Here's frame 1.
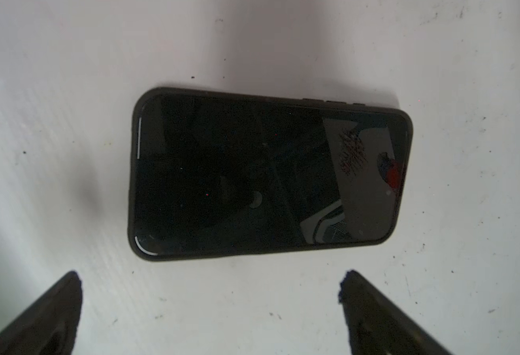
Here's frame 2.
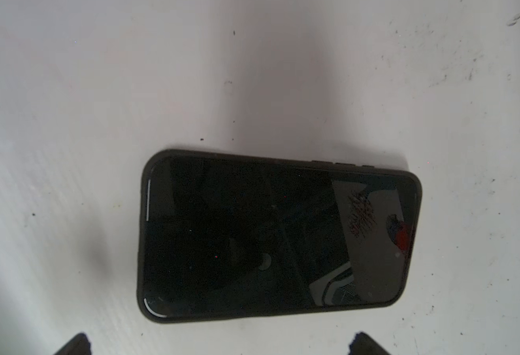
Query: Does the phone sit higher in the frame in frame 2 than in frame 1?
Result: no
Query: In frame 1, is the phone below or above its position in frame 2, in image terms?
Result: above
